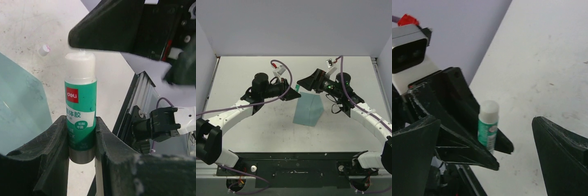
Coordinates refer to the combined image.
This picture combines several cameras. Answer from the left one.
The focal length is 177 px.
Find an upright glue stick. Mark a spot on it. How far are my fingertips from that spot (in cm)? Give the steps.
Where the fingertips would meet: pixel (81, 120), depth ≈ 14.9 cm
Upright glue stick: pixel (79, 102), depth ≈ 10.2 cm
Ahead = object depth − fingertip depth = 10.2 − 14.9 = -4.7 cm
Right of the fingertips ≈ 0.1 cm
Down from the fingertips ≈ -1.5 cm
Total distance = √(ahead² + right² + down²) = √((-4.7)² + 0.1² + (-1.5)²) = 4.9 cm
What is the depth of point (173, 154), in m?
0.737
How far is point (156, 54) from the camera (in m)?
0.166
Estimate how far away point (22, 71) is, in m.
0.372
